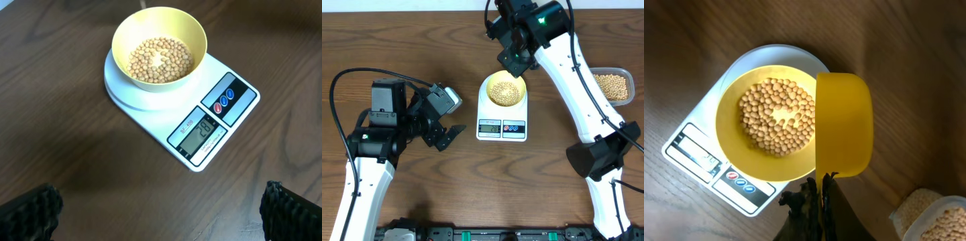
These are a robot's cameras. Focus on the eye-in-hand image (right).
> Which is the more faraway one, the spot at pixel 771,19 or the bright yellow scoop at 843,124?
The spot at pixel 771,19.
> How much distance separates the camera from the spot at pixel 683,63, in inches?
~10.9 inches.
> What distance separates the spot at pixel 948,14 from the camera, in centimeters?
~29.4 centimeters.
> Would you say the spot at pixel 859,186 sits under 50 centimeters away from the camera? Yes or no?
Yes.
